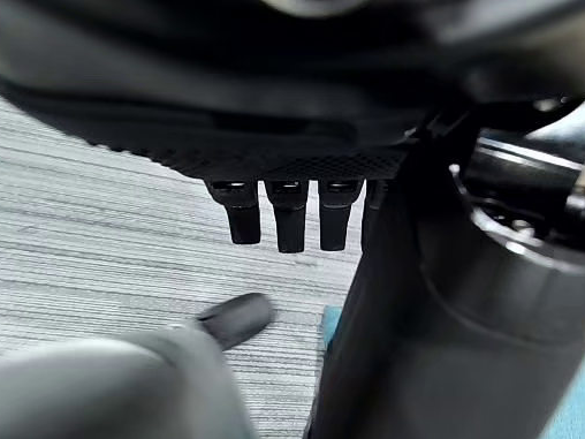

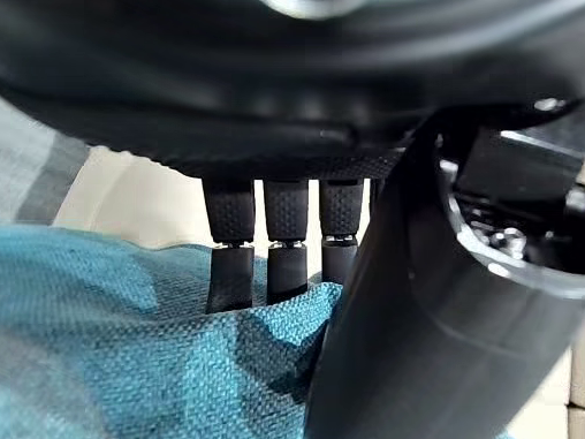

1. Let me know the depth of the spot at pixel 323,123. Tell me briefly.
Roughly 6.8 cm from the viewpoint.
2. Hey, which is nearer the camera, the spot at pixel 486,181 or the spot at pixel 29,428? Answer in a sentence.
That would be the spot at pixel 486,181.
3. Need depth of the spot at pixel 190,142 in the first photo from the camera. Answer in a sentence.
I'd estimate 7.1 cm.
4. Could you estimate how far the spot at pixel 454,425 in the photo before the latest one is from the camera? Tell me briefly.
About 6.7 cm.
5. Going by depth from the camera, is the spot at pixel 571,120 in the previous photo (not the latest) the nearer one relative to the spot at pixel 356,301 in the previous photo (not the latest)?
yes
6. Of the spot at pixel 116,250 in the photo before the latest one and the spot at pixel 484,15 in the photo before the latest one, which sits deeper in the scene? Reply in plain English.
Looks like the spot at pixel 116,250 in the photo before the latest one.
